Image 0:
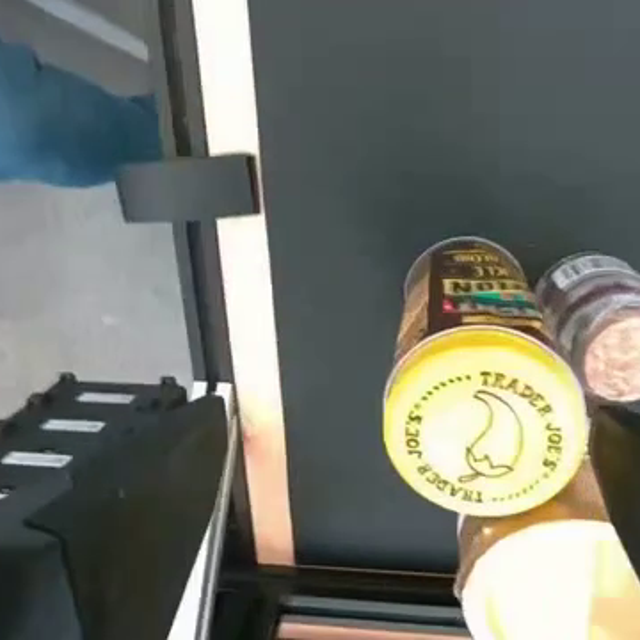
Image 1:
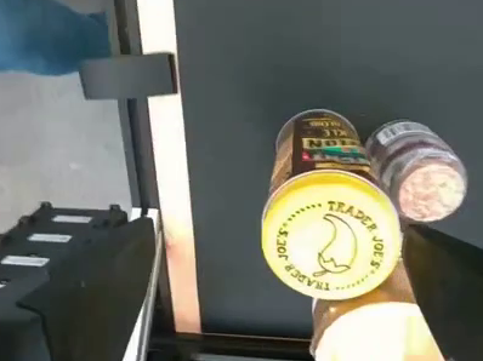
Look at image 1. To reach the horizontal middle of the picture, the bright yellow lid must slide left.
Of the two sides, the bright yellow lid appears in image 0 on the right.
